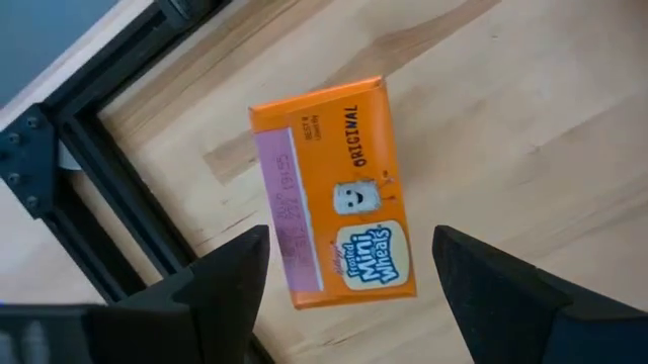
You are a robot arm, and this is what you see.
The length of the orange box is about 7cm.
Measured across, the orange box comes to 4cm.
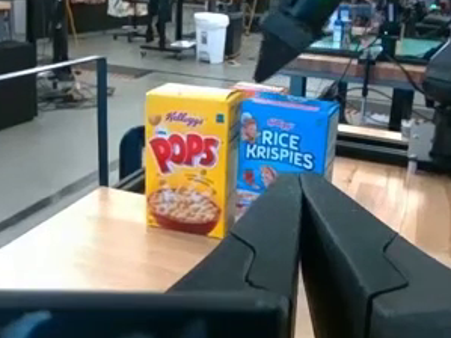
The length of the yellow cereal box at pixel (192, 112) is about 12cm.
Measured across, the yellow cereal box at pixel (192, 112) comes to 8cm.
